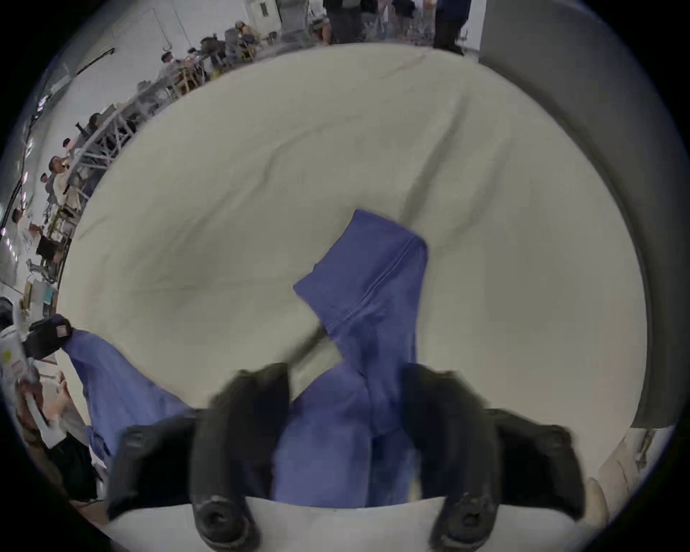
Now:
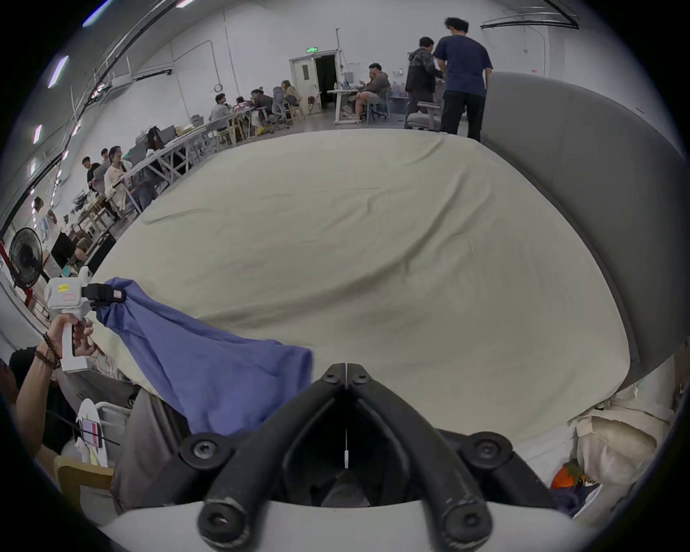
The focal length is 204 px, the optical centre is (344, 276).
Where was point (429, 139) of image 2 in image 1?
[407, 52]
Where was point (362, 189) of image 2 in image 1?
[266, 136]
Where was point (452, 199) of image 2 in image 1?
[447, 138]
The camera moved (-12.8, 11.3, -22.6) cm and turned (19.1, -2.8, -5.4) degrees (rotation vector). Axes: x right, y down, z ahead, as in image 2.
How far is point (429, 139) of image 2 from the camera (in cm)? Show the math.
Same point in image 1: (407, 52)
Lens distortion: too large to triangulate
Estimated depth ≈ 86.7 cm
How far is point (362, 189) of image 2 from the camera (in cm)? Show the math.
Same point in image 1: (266, 136)
Lens distortion: too large to triangulate
Estimated depth ≈ 51.5 cm
